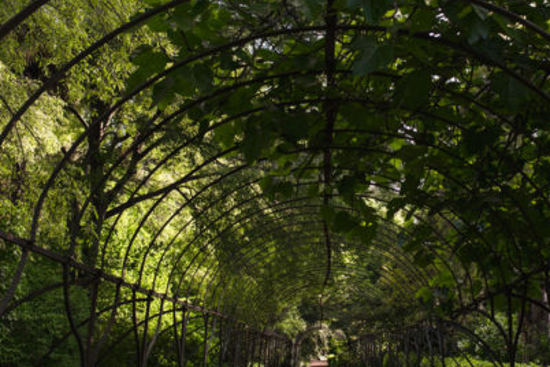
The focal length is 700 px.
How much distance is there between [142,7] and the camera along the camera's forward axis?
8210mm

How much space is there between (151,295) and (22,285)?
4.33 m

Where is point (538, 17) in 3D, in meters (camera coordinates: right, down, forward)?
(1.23, -0.78, 3.17)

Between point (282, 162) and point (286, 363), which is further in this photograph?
point (286, 363)

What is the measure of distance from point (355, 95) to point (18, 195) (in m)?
6.79

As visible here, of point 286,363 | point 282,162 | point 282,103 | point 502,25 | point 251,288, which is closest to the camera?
point 502,25

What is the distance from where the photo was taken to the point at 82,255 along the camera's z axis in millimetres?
12512

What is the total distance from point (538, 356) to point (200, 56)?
53.2 feet

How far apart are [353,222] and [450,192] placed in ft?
2.80

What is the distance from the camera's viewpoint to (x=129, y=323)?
11.9m

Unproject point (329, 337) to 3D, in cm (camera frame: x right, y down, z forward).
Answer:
(401, 1131, 5196)

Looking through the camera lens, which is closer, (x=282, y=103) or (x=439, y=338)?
(x=282, y=103)

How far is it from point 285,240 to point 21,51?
647 centimetres

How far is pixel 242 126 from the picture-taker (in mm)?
4156

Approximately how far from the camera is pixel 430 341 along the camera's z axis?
36.3 feet

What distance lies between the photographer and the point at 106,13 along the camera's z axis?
817 cm

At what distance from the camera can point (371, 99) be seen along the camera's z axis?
3.99 m

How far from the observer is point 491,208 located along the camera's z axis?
461 cm

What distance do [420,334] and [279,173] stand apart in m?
12.2

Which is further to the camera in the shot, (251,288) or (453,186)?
(251,288)

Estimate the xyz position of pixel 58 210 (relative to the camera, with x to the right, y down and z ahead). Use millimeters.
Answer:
(-2588, 314, 8677)

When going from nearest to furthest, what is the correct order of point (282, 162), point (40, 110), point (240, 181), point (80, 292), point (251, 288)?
point (282, 162) → point (40, 110) → point (80, 292) → point (240, 181) → point (251, 288)

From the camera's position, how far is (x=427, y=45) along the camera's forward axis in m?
3.44
